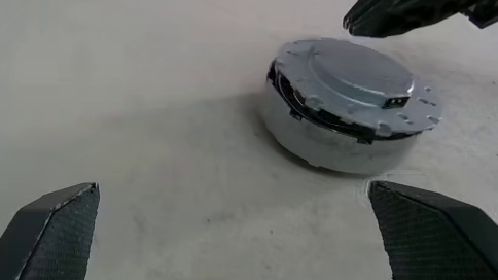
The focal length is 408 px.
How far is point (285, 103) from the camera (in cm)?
21.9
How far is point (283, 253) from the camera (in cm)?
18.9
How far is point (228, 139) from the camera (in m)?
0.24
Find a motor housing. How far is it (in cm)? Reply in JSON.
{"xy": [313, 139], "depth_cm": 21.5}
